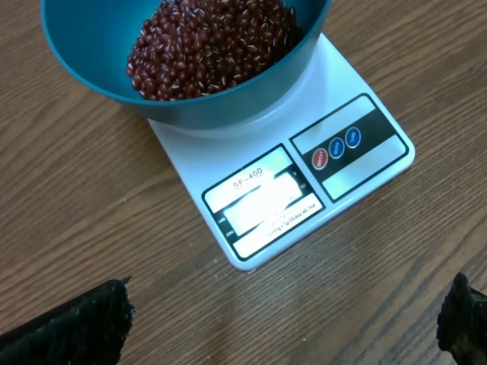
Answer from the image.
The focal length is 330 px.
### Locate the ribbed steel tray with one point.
not in this picture

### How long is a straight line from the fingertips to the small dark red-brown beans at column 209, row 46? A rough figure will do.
18 centimetres

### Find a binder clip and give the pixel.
not visible

